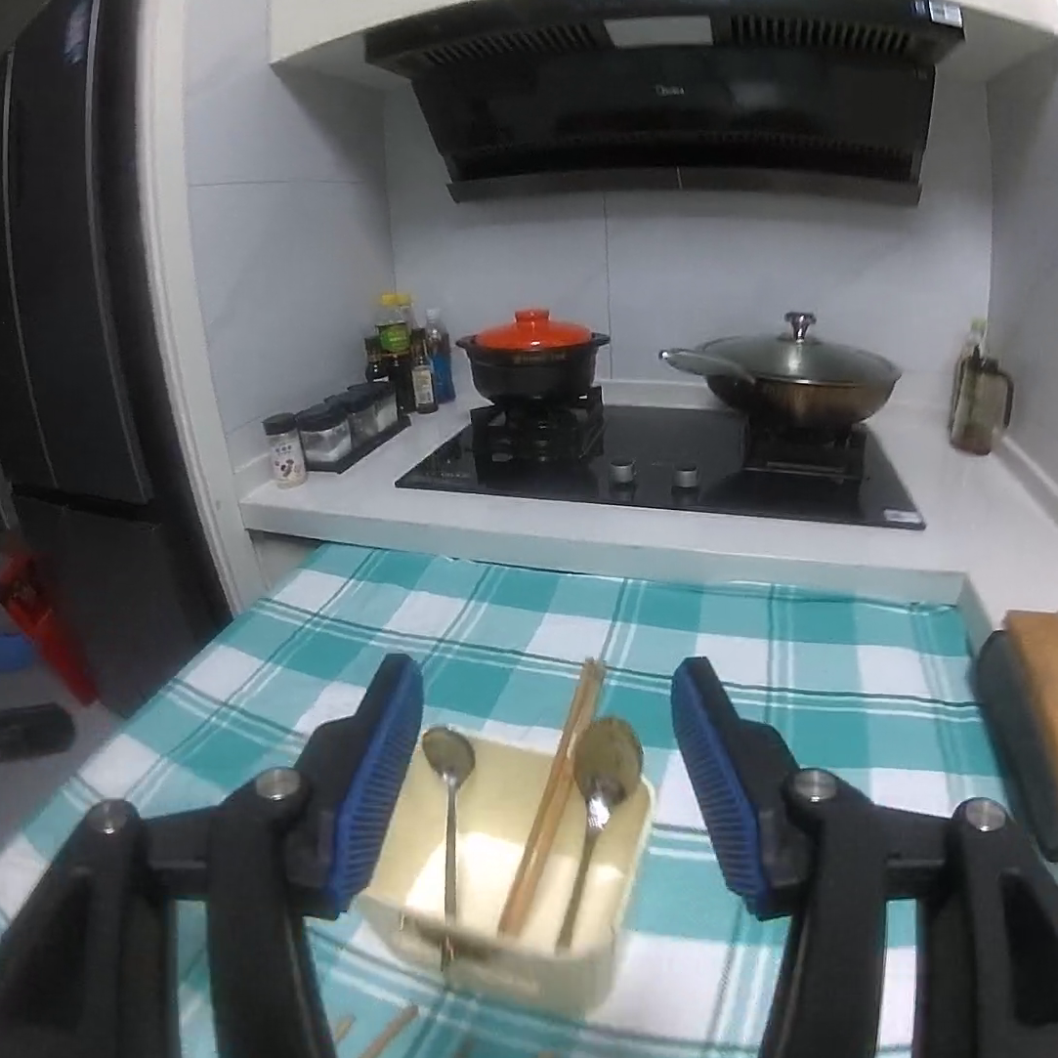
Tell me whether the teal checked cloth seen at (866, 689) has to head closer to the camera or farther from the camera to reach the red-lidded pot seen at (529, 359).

Farther.

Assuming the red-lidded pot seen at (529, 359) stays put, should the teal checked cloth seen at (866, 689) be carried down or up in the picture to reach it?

Up.

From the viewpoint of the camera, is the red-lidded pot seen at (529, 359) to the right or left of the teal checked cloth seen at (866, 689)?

Left.

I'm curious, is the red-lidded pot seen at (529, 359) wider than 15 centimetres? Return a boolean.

True

